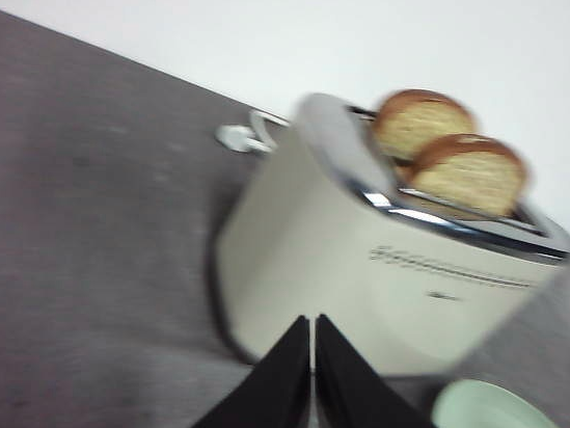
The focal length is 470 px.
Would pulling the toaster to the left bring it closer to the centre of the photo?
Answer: yes
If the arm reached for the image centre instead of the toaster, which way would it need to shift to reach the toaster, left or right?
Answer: right
